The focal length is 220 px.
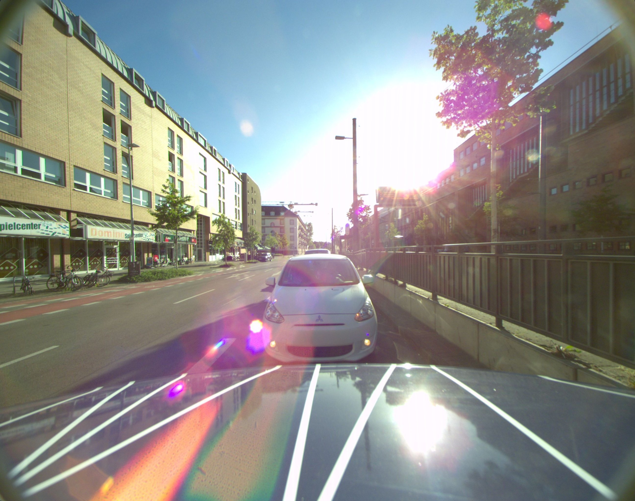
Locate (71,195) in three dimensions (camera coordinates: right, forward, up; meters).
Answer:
(-17.38, 15.68, 4.06)

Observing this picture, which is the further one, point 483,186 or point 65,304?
point 483,186

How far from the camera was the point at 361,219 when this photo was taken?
17.2 metres

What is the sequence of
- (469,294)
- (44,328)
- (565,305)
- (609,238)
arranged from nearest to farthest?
(565,305) → (469,294) → (44,328) → (609,238)

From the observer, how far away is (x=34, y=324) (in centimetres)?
592

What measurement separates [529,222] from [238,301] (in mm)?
36885

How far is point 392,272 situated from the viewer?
6.14m

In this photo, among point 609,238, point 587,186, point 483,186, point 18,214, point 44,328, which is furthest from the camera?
point 483,186

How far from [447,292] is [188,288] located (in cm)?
1193

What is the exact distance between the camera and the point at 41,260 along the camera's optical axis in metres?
14.7

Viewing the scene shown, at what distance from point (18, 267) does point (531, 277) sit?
23.4 metres

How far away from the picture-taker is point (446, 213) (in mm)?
45641

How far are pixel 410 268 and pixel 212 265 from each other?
97.7 ft

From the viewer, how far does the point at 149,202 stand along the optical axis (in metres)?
23.0

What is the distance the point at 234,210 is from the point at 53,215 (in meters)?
30.9

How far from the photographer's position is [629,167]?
19.3 meters

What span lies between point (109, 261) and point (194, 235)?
11.5m

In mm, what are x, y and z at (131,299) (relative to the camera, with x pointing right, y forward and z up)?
(-7491, 8935, -1863)

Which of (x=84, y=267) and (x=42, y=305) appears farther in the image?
(x=84, y=267)

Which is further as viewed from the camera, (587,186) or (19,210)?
(587,186)

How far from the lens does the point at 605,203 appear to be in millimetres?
20943

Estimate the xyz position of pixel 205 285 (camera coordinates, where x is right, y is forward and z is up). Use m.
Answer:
(-6.24, 12.30, -1.79)

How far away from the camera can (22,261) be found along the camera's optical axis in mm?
13811
